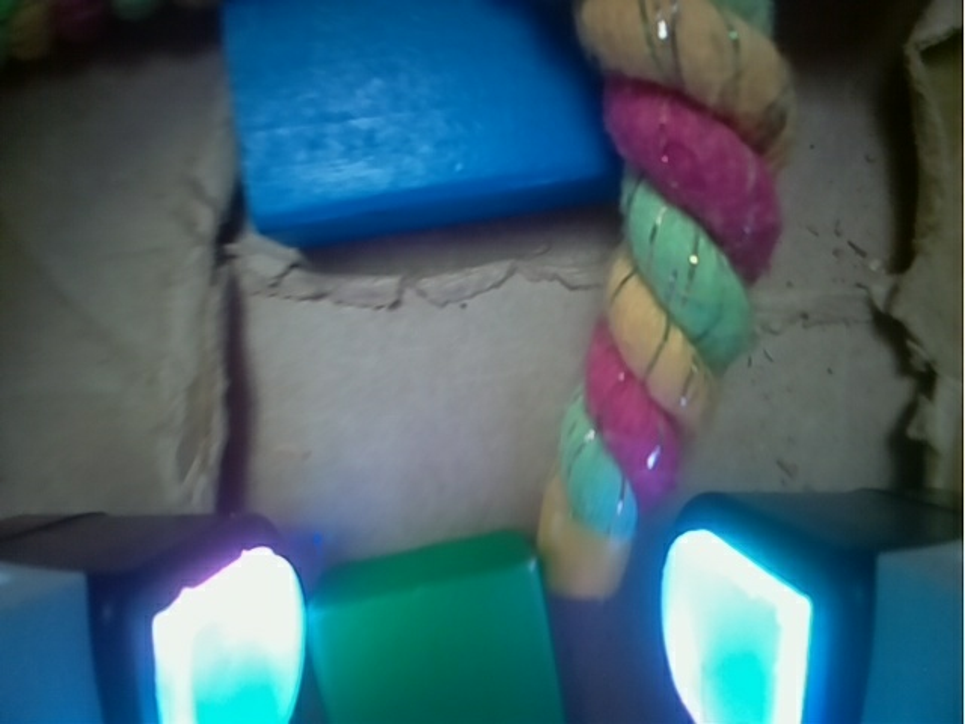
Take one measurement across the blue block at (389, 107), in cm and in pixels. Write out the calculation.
Real size: about 4.1 cm
Opposite edges: (235, 128), (595, 81)
Size in the image = sqrt((595 - 235)^2 + (128 - 81)^2) = 363 px
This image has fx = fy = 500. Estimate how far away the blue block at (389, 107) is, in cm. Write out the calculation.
Distance = focal length * real size / size in the image = 500 * 4.1 / 363 = 5.6 cm
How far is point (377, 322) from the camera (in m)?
0.064
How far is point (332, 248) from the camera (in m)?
0.063
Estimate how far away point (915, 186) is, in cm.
6.3
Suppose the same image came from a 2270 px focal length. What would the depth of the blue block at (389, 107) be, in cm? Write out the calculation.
Distance = focal length * real size / size in the image = 2270 * 4.1 / 363 = 25.6 cm
